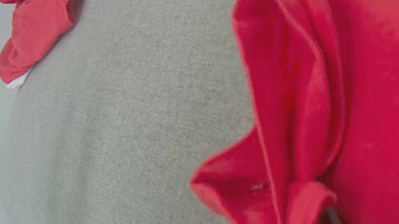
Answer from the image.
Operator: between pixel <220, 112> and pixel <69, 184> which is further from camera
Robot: pixel <69, 184>
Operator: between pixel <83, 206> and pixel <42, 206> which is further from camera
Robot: pixel <42, 206>
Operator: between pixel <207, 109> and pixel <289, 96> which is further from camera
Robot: pixel <207, 109>
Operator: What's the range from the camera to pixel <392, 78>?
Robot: 10.1 cm
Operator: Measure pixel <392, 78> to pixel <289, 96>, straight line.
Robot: 3.2 cm
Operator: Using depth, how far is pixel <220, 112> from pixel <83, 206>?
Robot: 15.5 cm
